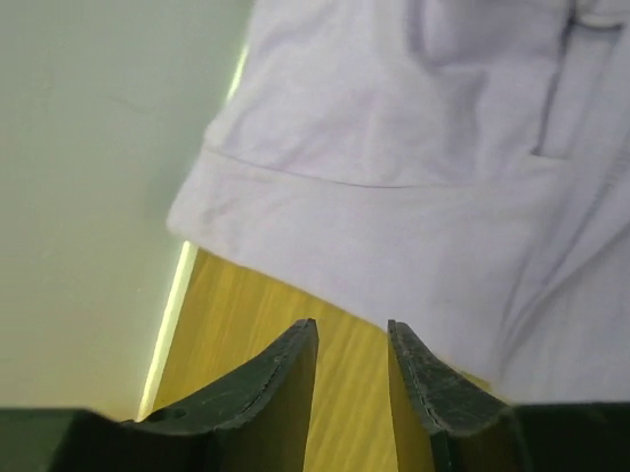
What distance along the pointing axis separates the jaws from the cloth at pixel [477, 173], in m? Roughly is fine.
0.10 m
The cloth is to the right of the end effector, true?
yes
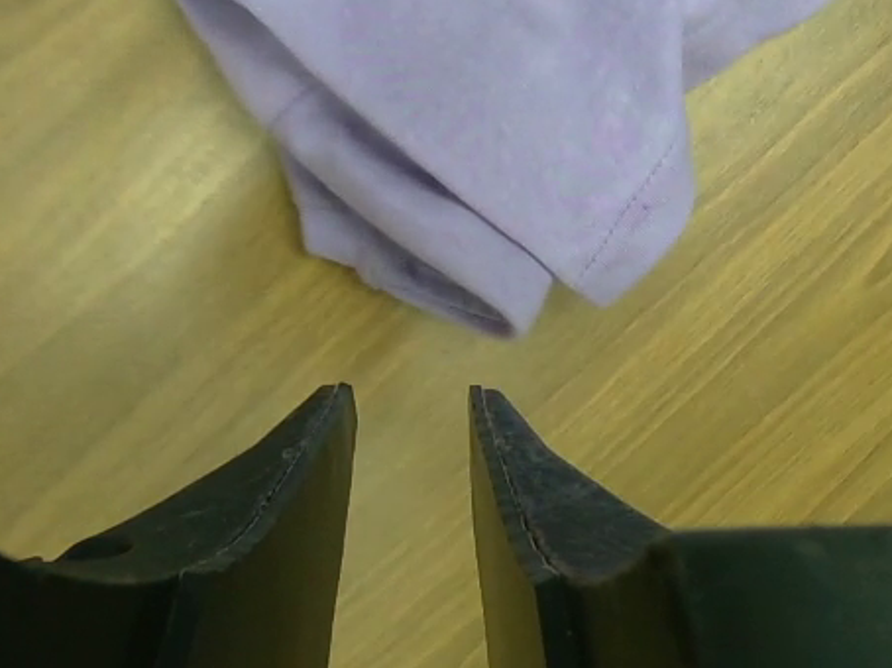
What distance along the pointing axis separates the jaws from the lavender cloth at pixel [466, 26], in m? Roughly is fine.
0.08 m
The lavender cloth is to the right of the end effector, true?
yes
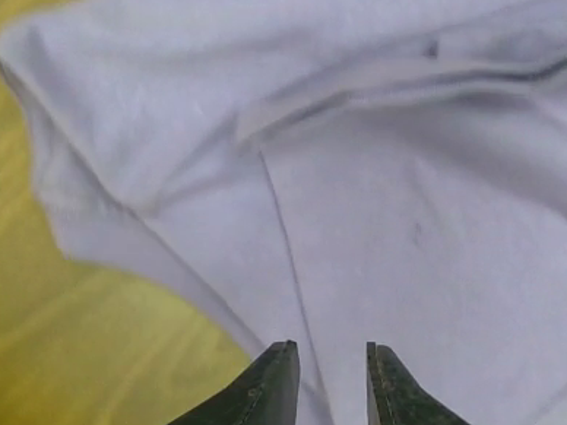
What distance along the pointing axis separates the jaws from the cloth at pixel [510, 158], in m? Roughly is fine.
0.09 m
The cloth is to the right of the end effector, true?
yes
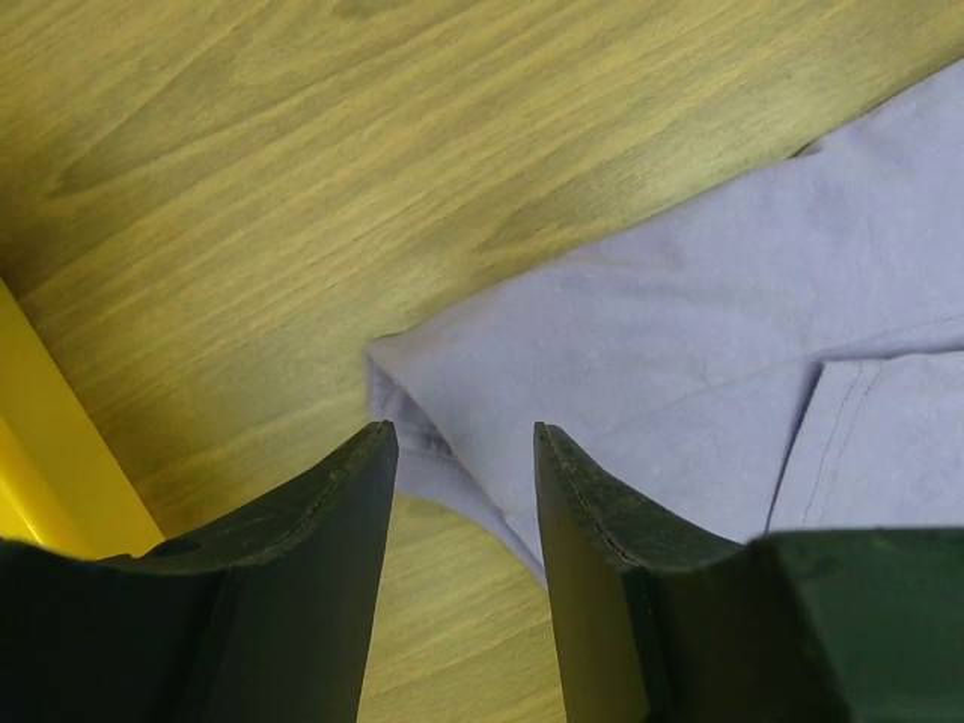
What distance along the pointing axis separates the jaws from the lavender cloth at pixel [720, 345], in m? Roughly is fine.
0.06 m
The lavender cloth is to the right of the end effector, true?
yes
